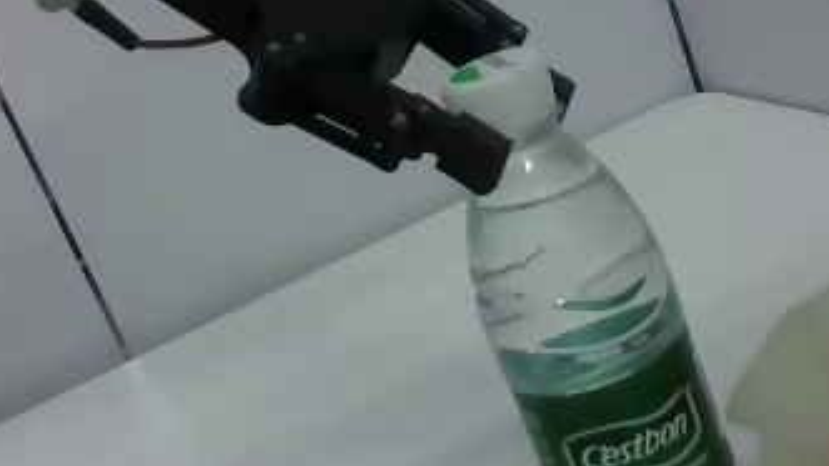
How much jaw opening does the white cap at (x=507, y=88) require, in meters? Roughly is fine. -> 0.03 meters.
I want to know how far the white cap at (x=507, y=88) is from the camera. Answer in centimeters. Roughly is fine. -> 44 centimeters.
